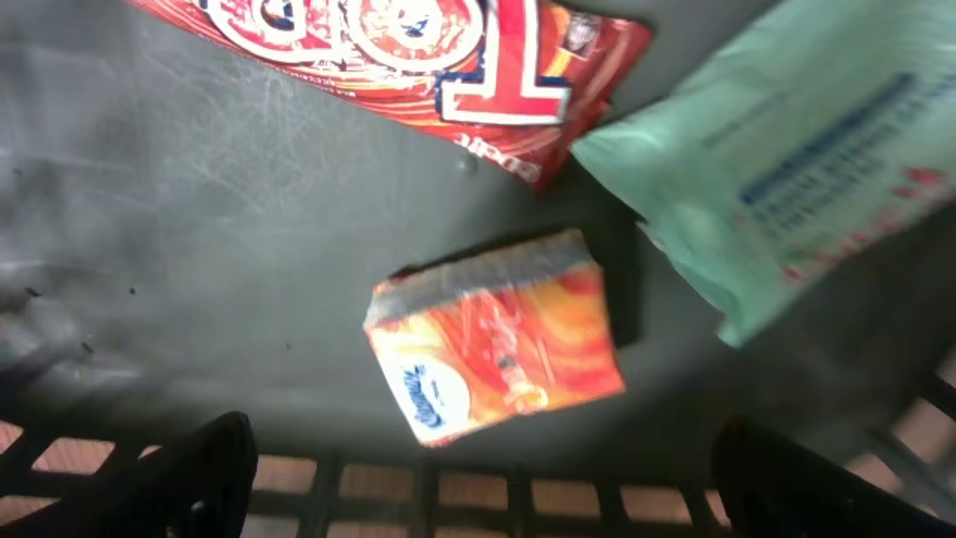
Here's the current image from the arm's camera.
The fingertips will meet the packet at (x=787, y=162) after a gripper-frame move of 8 cm right, 4 cm up and 5 cm forward.
